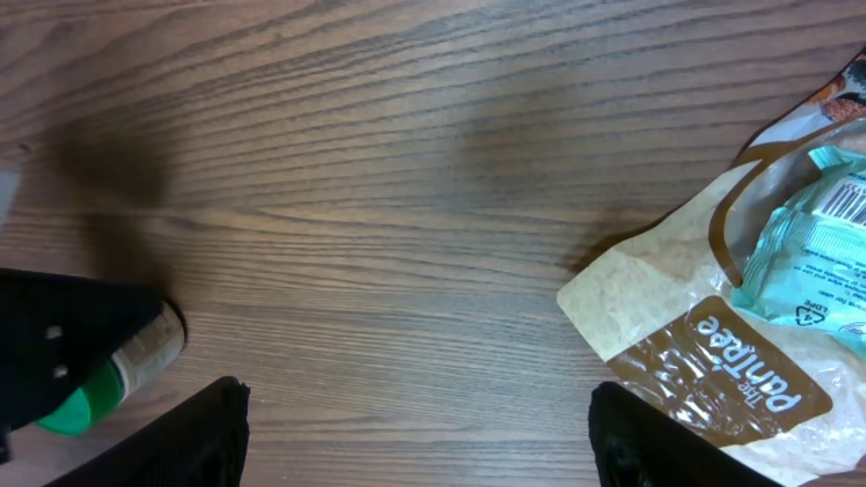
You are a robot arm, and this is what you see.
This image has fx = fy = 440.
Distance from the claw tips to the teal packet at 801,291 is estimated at 6.8 in.
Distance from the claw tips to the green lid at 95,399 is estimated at 10.1 in.
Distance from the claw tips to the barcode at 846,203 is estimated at 7.4 in.
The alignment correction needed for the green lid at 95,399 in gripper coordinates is 7.7 in to the left and 4.7 in down.
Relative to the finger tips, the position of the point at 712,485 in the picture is lower.
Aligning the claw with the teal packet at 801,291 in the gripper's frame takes 6.0 in to the right and 0.8 in down.
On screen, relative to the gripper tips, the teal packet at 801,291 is higher.
